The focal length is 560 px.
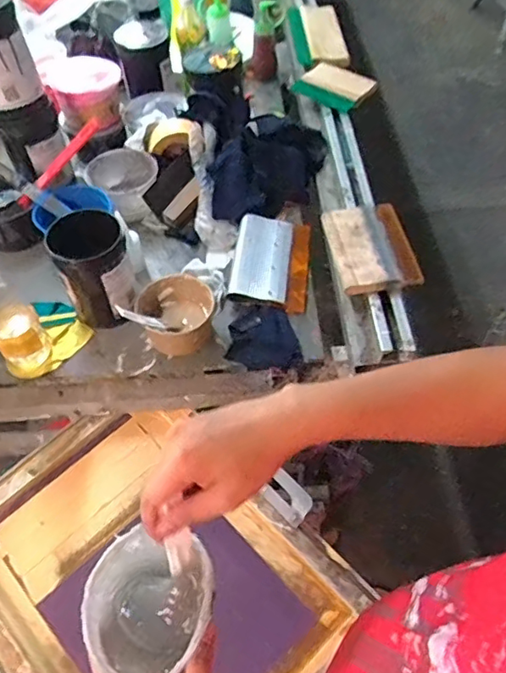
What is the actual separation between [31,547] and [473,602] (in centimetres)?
66.3

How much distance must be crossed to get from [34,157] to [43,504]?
1.922ft

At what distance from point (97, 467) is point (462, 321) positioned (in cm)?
134.0

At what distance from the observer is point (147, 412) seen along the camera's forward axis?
0.898 meters

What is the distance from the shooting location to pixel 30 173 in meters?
1.001

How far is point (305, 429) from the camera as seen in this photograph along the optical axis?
43.3 cm

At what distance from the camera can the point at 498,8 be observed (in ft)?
7.899

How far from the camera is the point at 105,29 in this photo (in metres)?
1.144

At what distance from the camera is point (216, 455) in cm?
40.7

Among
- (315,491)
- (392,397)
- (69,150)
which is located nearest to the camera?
(392,397)

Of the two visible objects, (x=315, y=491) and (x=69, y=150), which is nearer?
(x=69, y=150)

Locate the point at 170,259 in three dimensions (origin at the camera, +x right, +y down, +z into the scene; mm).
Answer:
(-141, -132, 964)

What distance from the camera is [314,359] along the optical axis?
0.831 meters

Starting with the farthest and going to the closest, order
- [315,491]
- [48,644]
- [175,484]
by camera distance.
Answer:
[315,491] → [48,644] → [175,484]

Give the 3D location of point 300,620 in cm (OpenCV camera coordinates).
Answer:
(6.4, 38.2, 74.5)

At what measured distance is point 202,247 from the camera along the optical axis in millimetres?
960

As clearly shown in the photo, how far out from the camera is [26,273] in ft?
3.244

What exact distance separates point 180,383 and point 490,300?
1289mm

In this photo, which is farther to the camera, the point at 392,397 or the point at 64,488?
the point at 64,488

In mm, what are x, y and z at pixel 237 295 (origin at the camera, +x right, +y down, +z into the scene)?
(-24, -64, 889)

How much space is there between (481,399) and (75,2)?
1.336 meters

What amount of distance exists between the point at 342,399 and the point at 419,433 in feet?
0.240

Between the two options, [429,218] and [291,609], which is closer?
[291,609]
